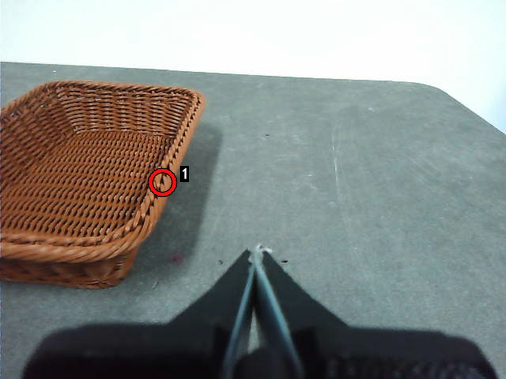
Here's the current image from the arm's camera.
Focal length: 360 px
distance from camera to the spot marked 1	268 millimetres
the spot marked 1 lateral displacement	72 millimetres to the left
